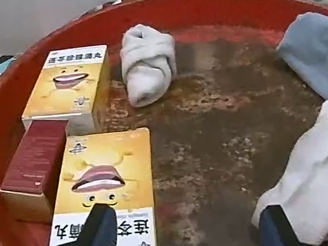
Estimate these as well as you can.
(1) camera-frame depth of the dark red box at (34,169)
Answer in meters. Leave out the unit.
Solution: 0.188
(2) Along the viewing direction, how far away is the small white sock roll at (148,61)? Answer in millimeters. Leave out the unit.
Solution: 264
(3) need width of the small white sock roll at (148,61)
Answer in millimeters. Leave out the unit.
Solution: 42
